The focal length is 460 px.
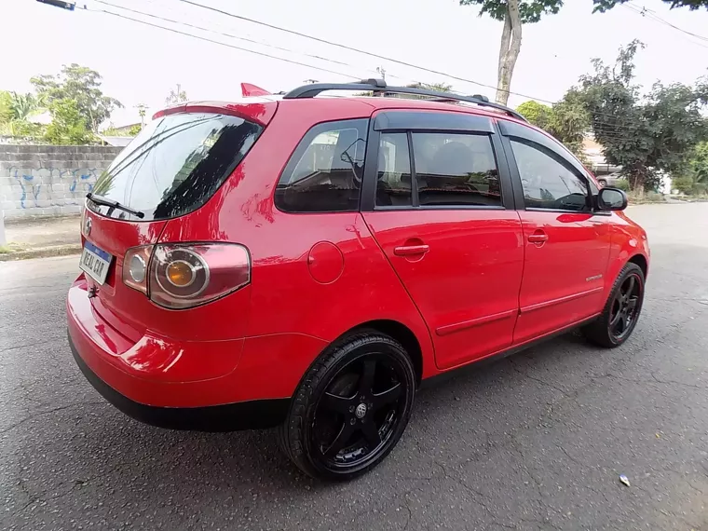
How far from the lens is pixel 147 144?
224 cm

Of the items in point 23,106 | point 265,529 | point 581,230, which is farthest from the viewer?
point 23,106

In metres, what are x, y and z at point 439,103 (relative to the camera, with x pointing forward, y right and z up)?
(2.53, 0.47, 0.90)

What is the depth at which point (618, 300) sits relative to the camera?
3832 mm

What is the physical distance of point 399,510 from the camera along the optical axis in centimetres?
201

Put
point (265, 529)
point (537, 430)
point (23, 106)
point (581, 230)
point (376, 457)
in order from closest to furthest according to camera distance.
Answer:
point (265, 529)
point (376, 457)
point (537, 430)
point (581, 230)
point (23, 106)

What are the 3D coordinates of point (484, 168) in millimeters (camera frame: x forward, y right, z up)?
(2629, 752, 560)

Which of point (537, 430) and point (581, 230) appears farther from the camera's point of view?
point (581, 230)

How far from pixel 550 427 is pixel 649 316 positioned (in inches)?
117

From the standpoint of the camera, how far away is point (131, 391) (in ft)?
5.65

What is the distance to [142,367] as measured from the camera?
66.6 inches

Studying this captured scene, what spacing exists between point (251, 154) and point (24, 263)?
6.34 metres

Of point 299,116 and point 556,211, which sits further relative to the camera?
point 556,211

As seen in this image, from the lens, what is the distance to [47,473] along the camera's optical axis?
6.93 ft

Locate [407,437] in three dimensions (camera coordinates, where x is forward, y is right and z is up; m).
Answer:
(2.54, 0.30, -0.95)

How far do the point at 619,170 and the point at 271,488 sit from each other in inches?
1103

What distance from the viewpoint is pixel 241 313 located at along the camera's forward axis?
1.69 metres

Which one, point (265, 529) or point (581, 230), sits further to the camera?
point (581, 230)

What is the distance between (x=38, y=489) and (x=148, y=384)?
91cm

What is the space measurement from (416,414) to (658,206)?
24.0 meters

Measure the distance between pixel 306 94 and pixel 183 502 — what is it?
189cm

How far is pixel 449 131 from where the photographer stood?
2479 millimetres

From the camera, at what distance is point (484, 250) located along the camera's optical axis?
2.49 meters
